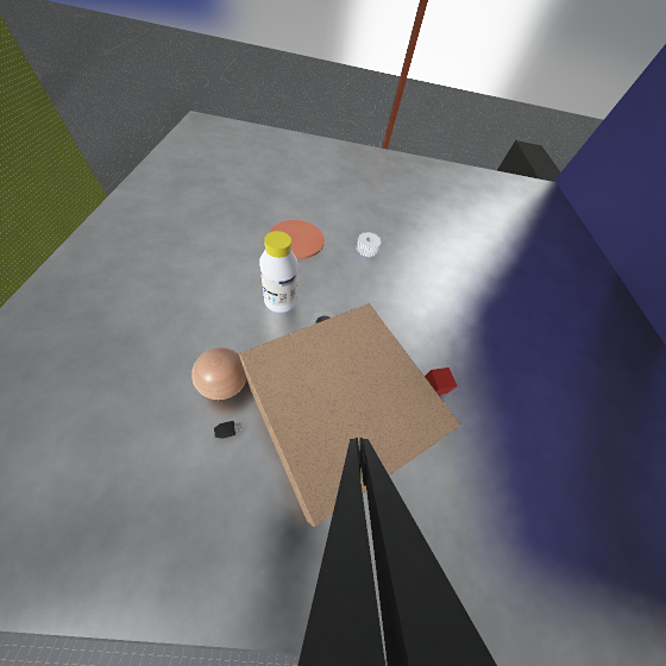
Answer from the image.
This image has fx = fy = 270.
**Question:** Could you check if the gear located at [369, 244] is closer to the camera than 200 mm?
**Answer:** No

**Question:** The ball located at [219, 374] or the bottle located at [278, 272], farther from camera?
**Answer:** The bottle

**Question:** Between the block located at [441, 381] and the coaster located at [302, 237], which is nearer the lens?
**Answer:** The block

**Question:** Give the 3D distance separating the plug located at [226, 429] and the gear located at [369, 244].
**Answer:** 351 mm

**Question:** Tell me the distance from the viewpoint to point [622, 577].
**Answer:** 271 mm

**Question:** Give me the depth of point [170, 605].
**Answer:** 219 mm

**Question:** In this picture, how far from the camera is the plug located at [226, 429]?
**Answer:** 287 mm

